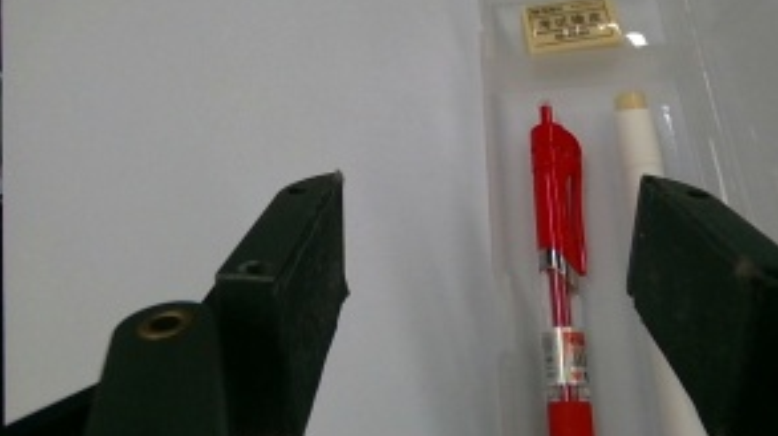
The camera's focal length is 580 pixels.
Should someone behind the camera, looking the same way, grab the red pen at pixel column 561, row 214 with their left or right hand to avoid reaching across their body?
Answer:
Right.
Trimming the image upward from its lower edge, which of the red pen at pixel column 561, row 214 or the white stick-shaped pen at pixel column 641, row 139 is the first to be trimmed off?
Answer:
The red pen.
